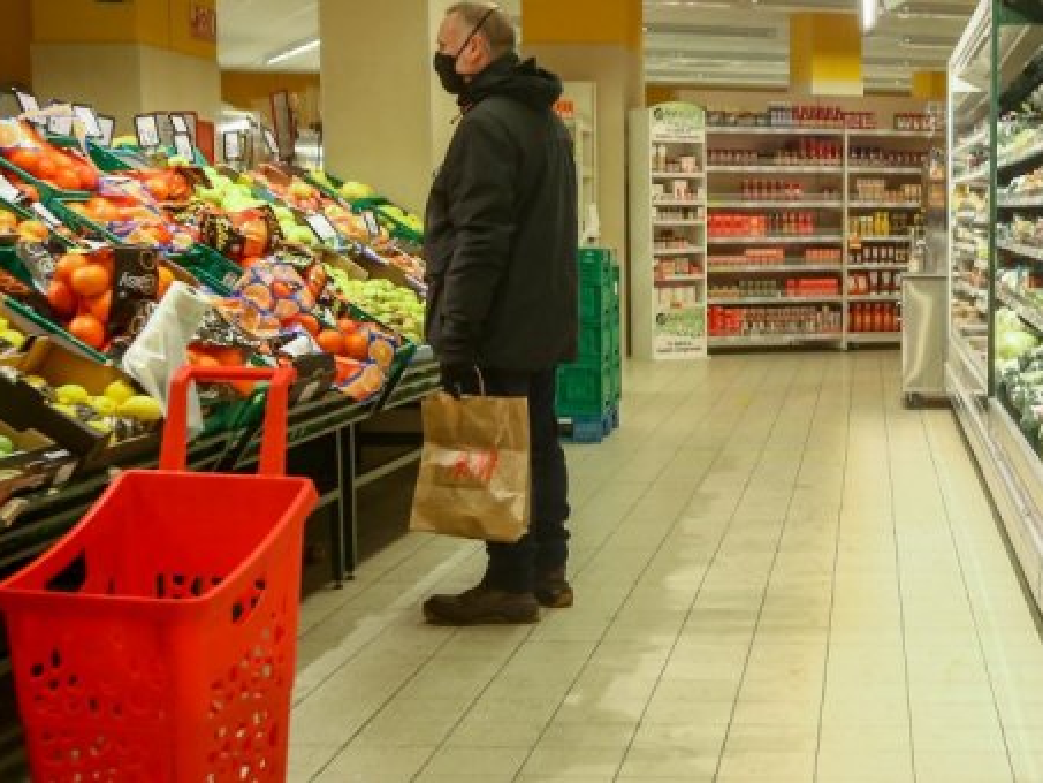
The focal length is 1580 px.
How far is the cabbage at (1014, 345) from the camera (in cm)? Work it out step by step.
Endpoints: (994, 344), (1039, 344)
Physical size ≈ 19.6 cm
Apparent size = 1039 − 994 = 45 px
Depth = focal length × physical size / apparent size = 1580 × 19.6 / 45 = 688.2 cm
